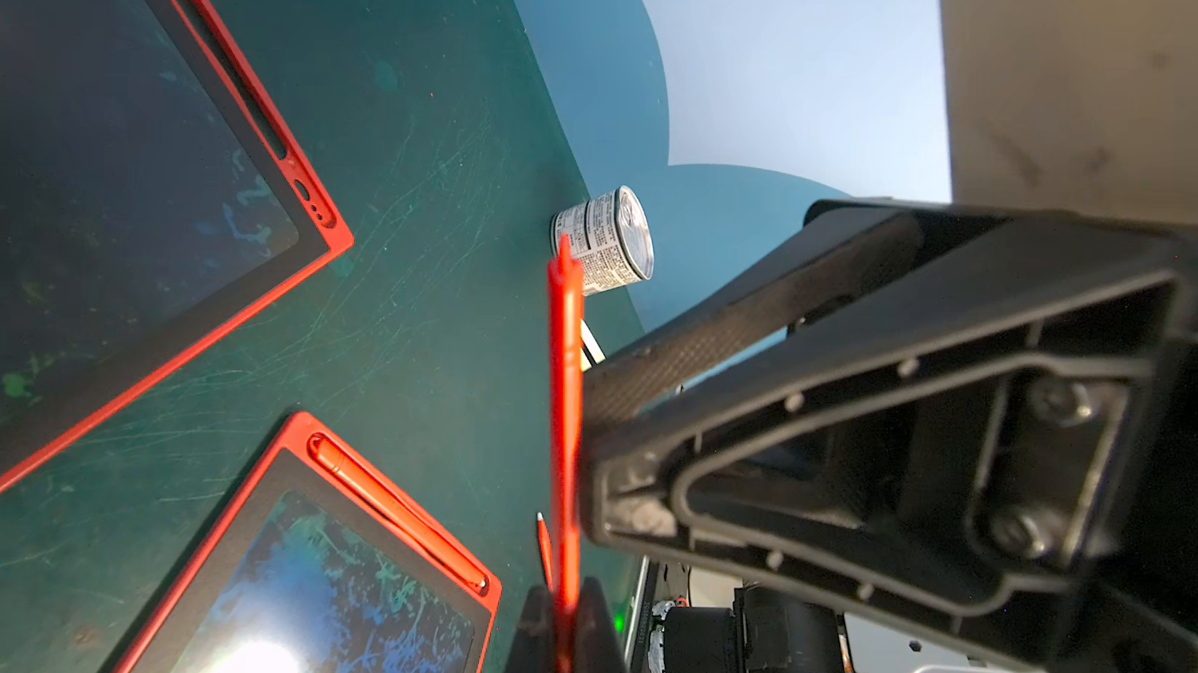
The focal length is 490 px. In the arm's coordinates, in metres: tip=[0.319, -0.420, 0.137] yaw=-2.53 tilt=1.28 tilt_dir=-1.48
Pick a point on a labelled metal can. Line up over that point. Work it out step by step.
Labelled metal can: pixel (605, 224)
Going straight down, the gripper lands at: (227, 594)
Offset right in the picture ≈ 0.172 m
Offset up in the picture ≈ 0.228 m
Picture right, in the arm's axes = (cos(yaw), sin(yaw)) = (cos(-2.53), sin(-2.53)) = (-0.819, -0.574)
Picture up, in the arm's axes = (-sin(yaw), cos(yaw)) = (0.574, -0.819)
Move = offset right × picture right + offset up × picture up = 0.172 × (-0.819, -0.574) + 0.228 × (0.574, -0.819) = (-0.010, -0.285) m
Goal = tip + move = (0.319, -0.420) + (-0.010, -0.285) = (0.309, -0.705) m
Length of the move = √((-0.010)² + (-0.285)²) = 0.285 m
Already lined up (within 0.02 m)? 0.285 ≥ 0.02, so no
